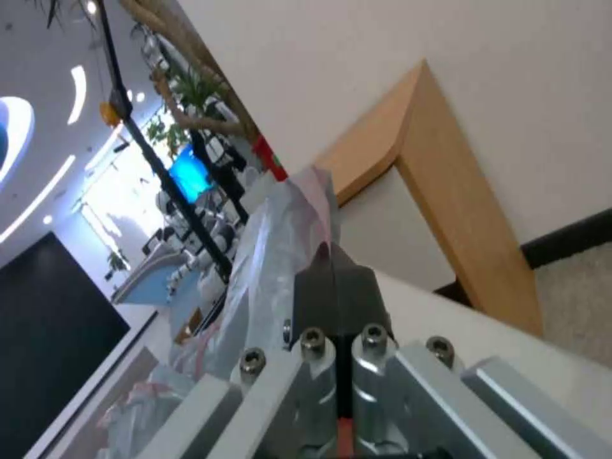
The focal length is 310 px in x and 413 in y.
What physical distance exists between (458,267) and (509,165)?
14.13 inches

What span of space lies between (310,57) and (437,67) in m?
0.282

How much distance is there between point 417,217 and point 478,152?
362 mm

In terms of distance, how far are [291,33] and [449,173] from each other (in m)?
0.445

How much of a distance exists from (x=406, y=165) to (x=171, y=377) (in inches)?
29.60

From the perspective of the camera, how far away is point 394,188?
1.332 feet

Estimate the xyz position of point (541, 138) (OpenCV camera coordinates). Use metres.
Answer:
(0.471, -0.144, 0.619)

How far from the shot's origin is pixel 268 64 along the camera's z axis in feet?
2.570

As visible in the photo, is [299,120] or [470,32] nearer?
[470,32]

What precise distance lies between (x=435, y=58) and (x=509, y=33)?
5.04 inches

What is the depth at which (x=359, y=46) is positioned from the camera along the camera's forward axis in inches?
26.74

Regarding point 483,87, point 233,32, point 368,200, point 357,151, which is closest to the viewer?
point 368,200

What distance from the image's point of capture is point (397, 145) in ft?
1.295

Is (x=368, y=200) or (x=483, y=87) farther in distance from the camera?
(x=483, y=87)

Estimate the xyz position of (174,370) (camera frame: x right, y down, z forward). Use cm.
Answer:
(-37.7, 29.3, 89.7)

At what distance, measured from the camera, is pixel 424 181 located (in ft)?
1.375

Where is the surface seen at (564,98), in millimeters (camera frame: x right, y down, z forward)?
(483, -191, 578)

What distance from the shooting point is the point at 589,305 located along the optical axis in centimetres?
58.0

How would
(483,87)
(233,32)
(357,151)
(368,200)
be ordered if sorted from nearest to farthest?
(368,200) → (357,151) → (483,87) → (233,32)

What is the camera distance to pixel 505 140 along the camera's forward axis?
0.646 m

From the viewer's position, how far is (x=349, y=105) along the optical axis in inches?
29.28

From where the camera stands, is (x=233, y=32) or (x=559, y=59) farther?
(x=233, y=32)

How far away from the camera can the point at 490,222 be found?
1.942 ft
